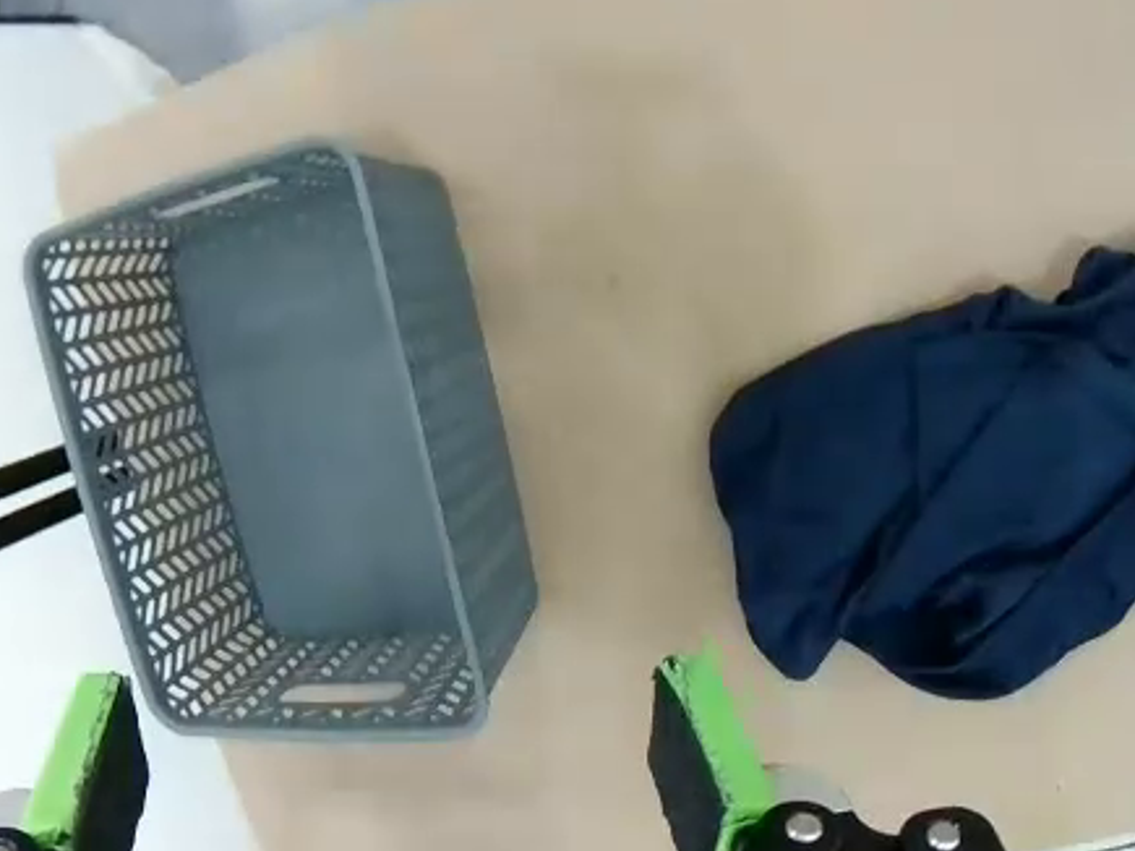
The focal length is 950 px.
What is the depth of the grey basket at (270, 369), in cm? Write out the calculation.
Actual size ~ 24.6 cm
Edge pixels: (88, 512), (498, 410)
Apparent size = sqrt((498 - 88)**2 + (512 - 410)**2) = 422 px
Distance from the camera = focal length * actual size / apparent size = 950 * 24.6 / 422 = 55.4 cm
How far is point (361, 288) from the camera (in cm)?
56.2
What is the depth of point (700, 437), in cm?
51.3
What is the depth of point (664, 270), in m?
0.500
